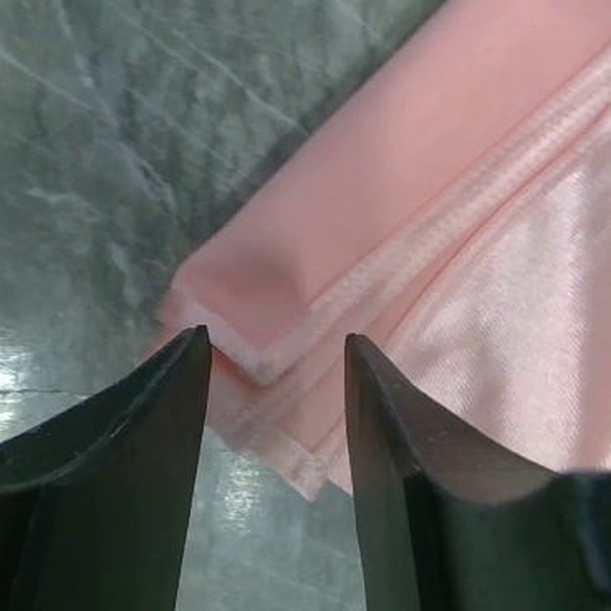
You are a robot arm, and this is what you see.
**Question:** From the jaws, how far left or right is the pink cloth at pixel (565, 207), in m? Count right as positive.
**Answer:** +0.089

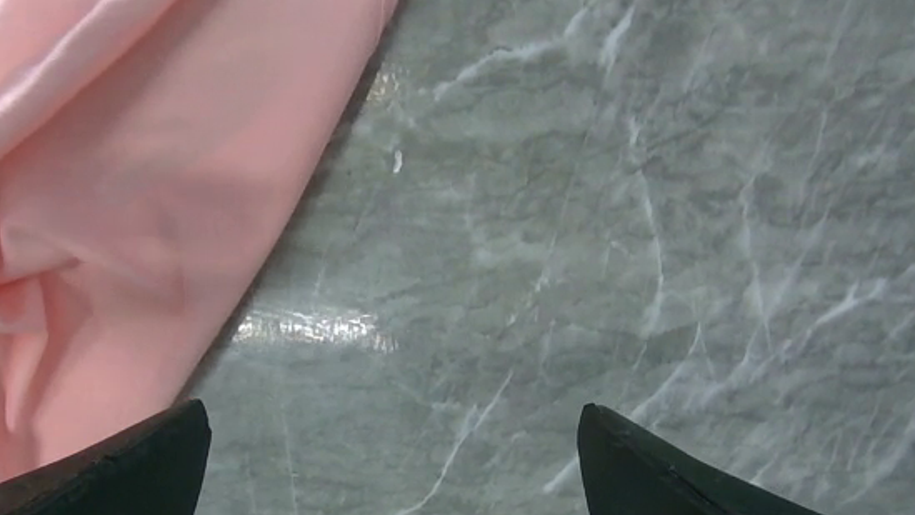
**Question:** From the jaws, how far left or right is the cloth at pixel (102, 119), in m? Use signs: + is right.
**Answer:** -0.134

